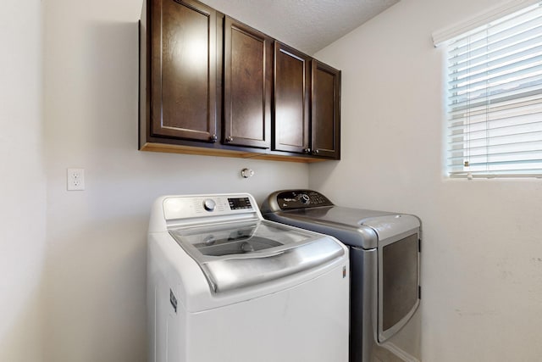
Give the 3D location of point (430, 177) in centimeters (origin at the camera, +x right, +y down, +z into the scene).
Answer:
(103, -2, 144)

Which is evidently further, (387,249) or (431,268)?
(431,268)

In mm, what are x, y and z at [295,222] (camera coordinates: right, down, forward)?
(158, 263, 1420)

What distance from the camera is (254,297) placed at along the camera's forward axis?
70cm

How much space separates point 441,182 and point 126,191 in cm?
194

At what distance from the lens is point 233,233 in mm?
1229

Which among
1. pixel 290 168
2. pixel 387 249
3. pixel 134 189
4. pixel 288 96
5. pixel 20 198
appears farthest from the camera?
pixel 290 168

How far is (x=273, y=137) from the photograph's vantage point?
1567 millimetres

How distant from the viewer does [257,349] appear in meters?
0.71

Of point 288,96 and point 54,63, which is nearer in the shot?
point 54,63

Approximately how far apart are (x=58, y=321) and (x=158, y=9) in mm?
1698

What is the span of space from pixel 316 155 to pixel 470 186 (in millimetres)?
976

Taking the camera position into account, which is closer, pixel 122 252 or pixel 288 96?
pixel 122 252

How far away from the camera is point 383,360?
1133 mm

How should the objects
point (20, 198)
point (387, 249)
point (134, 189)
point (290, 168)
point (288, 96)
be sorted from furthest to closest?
point (290, 168), point (288, 96), point (134, 189), point (387, 249), point (20, 198)

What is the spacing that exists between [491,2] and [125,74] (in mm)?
2089

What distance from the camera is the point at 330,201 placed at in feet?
6.75

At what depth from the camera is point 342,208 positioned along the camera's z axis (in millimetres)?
1727

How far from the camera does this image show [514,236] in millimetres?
1142

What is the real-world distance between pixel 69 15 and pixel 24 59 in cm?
60

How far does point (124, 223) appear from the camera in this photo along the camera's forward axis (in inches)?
53.6

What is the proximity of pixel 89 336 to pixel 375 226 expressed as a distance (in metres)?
1.69

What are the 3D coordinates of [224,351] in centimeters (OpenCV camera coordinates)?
(-13, 50, 65)
